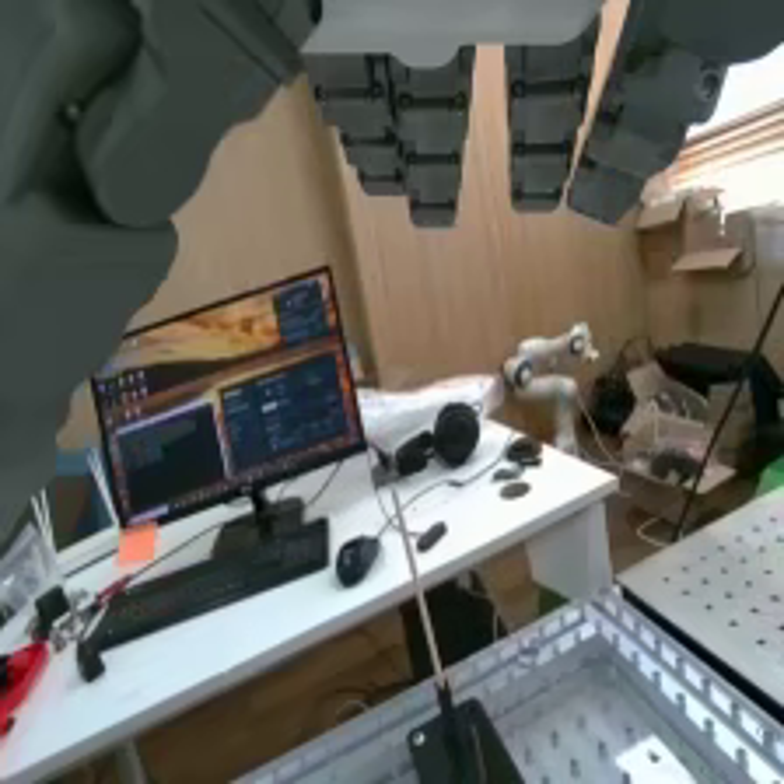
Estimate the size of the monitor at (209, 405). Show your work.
Physical size ≈ 53.9 cm
Edges: (102, 441), (347, 360)
Apparent size = √((347 − 102)² + (441 − 360)²) = 258 px
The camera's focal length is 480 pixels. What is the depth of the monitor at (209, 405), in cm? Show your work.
Depth = focal length × physical size / apparent size = 480 × 53.9 / 258 = 100.3 cm
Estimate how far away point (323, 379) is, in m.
1.06
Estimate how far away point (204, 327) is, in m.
1.04
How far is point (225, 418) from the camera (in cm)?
104.2
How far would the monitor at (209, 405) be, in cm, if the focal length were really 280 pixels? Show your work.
Depth = focal length × physical size / apparent size = 280 × 53.9 / 258 = 58.5 cm
